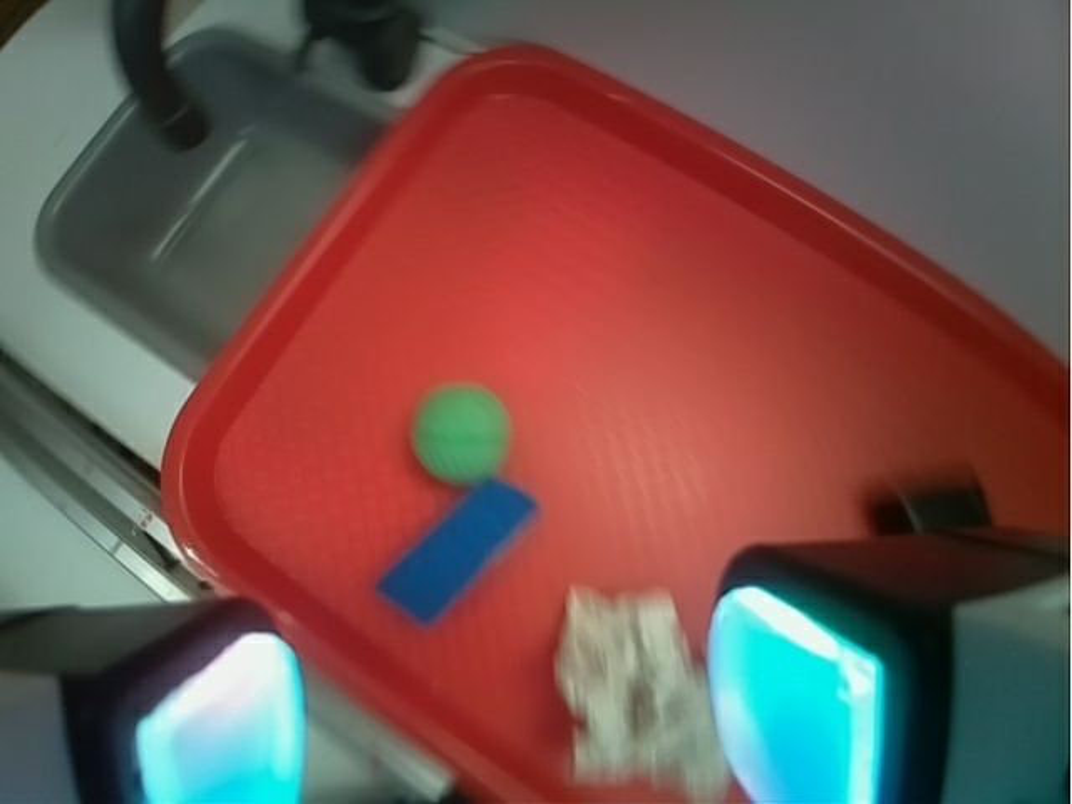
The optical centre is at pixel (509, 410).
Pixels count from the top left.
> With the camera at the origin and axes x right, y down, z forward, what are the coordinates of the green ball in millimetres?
[-18, 5, 212]
